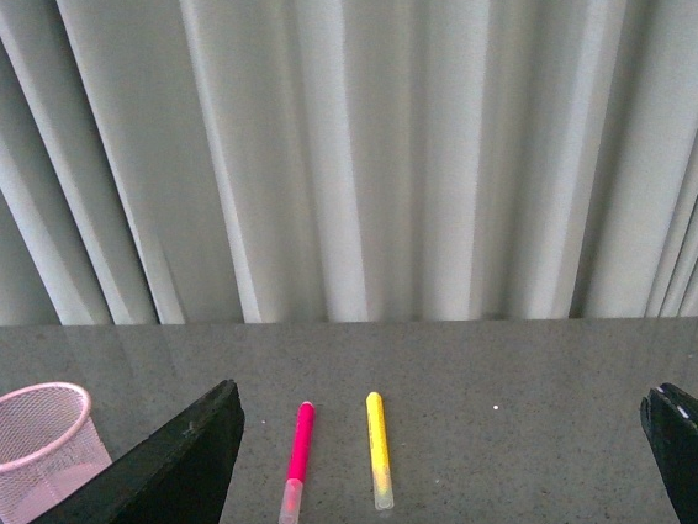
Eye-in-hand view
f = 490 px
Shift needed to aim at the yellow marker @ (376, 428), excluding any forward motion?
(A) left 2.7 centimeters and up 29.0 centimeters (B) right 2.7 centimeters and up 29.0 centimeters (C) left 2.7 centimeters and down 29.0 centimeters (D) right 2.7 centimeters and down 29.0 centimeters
C
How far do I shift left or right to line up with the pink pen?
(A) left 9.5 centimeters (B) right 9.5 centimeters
A
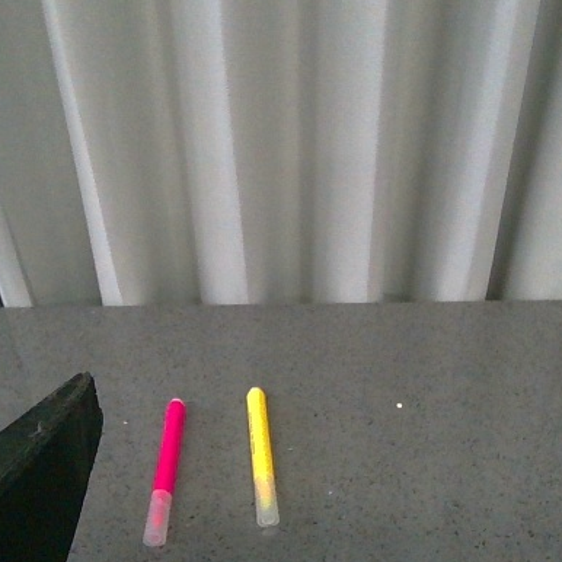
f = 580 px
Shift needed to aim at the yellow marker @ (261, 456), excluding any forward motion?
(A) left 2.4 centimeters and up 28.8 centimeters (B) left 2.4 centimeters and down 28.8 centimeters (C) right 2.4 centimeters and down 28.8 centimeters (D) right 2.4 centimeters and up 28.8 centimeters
B
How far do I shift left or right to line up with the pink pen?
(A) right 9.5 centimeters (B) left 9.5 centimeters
B
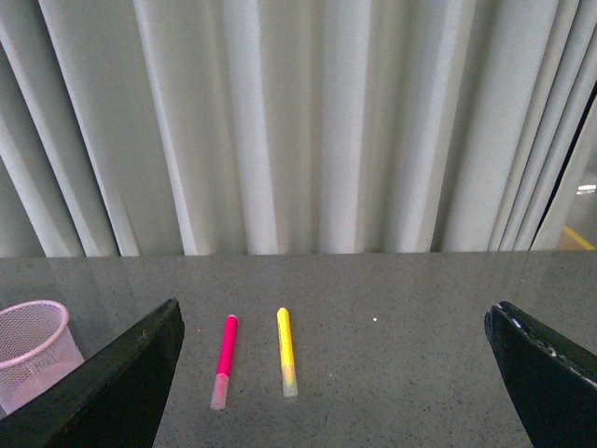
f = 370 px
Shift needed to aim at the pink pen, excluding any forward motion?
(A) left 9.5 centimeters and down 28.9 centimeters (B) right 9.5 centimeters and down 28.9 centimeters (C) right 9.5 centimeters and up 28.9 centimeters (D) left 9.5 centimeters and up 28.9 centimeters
A
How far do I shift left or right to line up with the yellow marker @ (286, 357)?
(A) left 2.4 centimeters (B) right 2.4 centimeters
A
